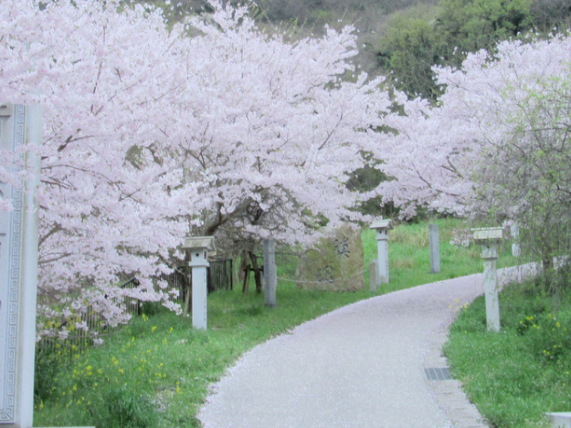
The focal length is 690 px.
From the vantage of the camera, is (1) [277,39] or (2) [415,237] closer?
(1) [277,39]

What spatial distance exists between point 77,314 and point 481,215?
5.86 metres

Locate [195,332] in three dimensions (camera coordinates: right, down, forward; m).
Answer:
(-1.35, 1.79, 10.50)

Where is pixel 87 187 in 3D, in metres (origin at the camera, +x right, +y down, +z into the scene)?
(-1.96, -0.26, 6.88)

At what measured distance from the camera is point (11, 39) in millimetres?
6263

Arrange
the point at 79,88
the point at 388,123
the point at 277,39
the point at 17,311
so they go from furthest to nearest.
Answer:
the point at 388,123, the point at 277,39, the point at 79,88, the point at 17,311

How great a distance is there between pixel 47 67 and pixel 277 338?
6.30 metres

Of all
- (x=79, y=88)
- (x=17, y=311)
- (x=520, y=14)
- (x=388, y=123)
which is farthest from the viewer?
(x=520, y=14)

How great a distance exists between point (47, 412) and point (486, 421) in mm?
4197

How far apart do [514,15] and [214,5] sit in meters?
19.0

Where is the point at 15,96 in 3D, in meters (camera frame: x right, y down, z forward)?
(-2.19, -0.96, 5.66)

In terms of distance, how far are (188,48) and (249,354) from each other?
7.05m

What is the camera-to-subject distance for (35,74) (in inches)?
225

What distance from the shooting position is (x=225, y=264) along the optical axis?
1691 centimetres

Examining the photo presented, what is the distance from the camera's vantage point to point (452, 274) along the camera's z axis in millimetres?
18854

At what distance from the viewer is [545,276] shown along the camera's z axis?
27.8 feet

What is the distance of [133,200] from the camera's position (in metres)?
8.04

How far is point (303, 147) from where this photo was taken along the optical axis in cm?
1358

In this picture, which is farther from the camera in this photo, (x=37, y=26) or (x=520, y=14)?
(x=520, y=14)

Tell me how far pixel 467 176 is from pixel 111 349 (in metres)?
6.55

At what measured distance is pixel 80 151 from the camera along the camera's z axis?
6.84 m

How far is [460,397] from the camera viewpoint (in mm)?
7512

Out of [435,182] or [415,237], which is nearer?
[435,182]
